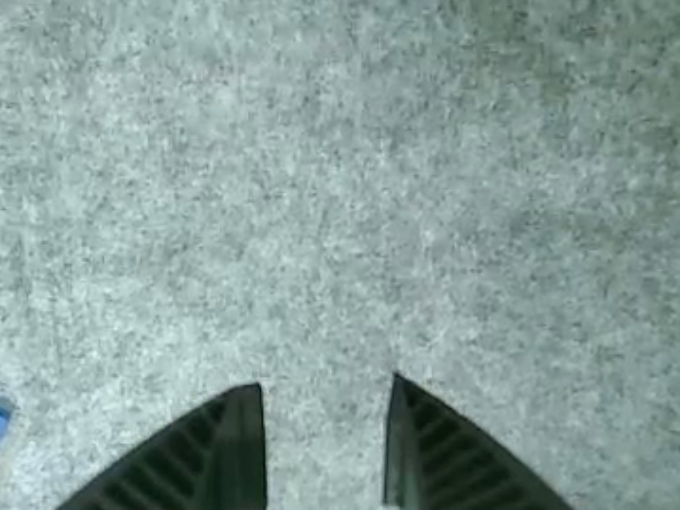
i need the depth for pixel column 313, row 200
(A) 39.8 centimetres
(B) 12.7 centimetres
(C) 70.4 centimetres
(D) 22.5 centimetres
D
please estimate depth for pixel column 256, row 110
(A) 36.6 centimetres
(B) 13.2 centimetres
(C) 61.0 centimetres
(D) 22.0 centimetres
D
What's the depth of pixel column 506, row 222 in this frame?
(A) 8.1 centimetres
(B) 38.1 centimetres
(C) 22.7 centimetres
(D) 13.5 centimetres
C
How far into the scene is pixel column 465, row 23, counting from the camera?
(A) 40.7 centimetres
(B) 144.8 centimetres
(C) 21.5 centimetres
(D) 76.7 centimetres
C
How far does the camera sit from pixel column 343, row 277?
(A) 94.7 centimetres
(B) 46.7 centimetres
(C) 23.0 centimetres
C
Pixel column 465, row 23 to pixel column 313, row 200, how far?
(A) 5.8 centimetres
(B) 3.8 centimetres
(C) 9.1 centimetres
A
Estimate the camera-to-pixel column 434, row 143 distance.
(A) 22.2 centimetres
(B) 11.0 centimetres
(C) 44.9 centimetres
A
